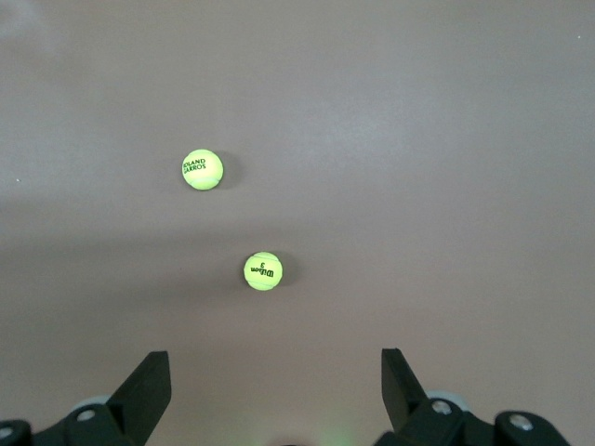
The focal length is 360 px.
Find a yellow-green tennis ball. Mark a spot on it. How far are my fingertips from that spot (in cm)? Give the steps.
Where the fingertips would meet: pixel (276, 355), depth ~ 16.4 cm
Yellow-green tennis ball: pixel (201, 166), depth ~ 59.1 cm
Ahead = object depth - fingertip depth = 59.1 - 16.4 = 42.7 cm
Right of the fingertips ~ -15.1 cm
Down from the fingertips ~ -15.5 cm
Straight-line distance = sqrt(ahead**2 + right**2 + down**2) = sqrt(42.7**2 + (-15.1)**2 + (-15.5)**2) = 47.9 cm
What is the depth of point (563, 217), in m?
0.662
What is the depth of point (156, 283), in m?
0.685
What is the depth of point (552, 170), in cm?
64.9
